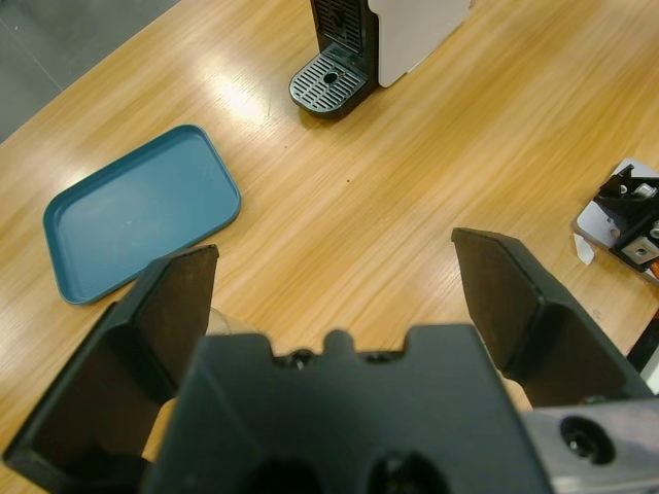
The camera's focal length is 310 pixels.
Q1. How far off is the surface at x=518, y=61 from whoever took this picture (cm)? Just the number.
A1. 39.3

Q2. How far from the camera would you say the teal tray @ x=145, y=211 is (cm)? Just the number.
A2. 38.9

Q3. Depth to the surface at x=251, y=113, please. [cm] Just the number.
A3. 41.9

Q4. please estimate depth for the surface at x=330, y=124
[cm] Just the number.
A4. 39.8

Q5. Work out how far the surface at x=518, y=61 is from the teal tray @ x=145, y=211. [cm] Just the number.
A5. 51.9

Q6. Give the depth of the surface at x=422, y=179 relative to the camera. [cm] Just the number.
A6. 35.7

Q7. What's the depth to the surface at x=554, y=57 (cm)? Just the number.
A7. 38.9

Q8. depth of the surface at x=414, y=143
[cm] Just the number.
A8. 37.4

